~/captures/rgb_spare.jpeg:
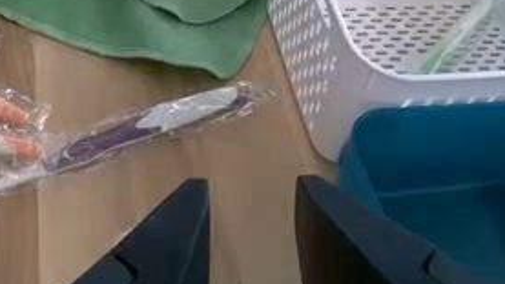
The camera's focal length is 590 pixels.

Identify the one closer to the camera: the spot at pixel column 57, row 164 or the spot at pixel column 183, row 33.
The spot at pixel column 57, row 164.

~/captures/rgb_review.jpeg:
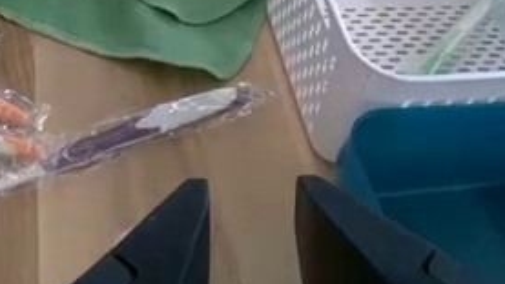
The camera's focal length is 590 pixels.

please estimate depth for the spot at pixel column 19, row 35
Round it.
Roughly 32cm.

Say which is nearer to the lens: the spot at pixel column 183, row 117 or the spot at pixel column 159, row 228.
The spot at pixel column 159, row 228.

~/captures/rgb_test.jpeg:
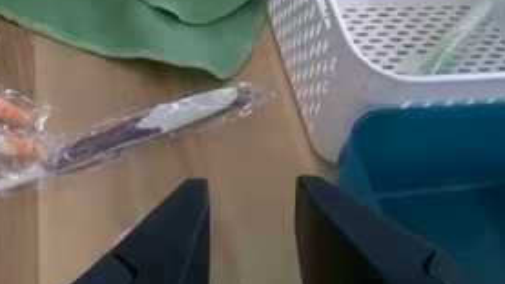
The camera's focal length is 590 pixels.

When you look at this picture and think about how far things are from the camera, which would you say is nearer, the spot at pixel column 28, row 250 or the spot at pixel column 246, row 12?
The spot at pixel column 28, row 250.

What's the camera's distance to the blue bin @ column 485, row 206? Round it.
Roughly 32cm.

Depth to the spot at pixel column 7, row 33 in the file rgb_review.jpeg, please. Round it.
Roughly 32cm.

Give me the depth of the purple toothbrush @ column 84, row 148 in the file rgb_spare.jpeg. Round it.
Roughly 29cm.

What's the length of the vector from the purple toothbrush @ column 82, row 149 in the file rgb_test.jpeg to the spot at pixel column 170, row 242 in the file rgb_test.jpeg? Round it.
Roughly 22cm.

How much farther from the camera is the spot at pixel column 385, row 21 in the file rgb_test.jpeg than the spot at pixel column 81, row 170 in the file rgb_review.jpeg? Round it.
11cm.

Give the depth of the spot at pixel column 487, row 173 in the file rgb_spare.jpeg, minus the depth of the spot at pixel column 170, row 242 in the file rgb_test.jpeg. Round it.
24cm.

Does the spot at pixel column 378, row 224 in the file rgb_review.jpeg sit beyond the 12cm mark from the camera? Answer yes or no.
No.

